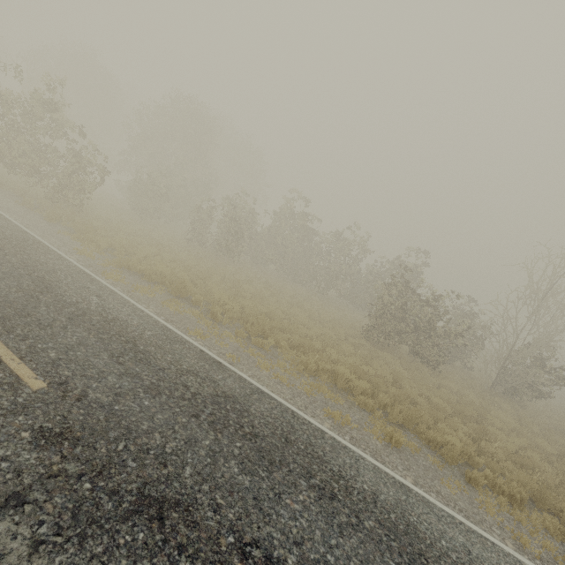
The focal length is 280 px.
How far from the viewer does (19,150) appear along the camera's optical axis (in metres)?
13.6

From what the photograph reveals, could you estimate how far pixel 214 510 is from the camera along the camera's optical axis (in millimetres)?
3443

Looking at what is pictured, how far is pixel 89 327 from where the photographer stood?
19.5 feet

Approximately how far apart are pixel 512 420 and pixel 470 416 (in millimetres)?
2798

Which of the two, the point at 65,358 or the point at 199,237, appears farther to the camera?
the point at 199,237

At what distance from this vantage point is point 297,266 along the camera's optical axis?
25.4 metres

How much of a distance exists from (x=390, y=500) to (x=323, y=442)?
144 cm

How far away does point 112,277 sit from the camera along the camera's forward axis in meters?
9.47

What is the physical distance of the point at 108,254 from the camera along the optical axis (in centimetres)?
1184

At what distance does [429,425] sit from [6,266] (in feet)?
43.6

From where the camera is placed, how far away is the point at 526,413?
51.6 feet

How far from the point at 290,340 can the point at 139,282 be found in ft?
19.8

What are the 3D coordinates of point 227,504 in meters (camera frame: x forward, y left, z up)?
(3.59, 0.70, -2.82)

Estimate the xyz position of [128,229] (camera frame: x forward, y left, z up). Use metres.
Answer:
(16.19, 8.83, 3.01)

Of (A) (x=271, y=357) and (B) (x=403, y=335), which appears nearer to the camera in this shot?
(A) (x=271, y=357)

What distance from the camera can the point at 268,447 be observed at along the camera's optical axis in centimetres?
490

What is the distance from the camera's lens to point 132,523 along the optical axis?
2969 mm

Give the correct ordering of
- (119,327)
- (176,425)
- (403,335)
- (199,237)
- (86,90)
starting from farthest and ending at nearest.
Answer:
(86,90), (199,237), (403,335), (119,327), (176,425)

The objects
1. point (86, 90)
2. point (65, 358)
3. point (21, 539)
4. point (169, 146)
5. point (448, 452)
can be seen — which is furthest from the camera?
point (86, 90)

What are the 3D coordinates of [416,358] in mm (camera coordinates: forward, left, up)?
(17484, -8278, -4726)

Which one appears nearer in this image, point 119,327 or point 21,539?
point 21,539

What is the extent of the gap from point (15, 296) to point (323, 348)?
954 centimetres

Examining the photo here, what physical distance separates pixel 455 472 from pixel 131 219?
21.2m
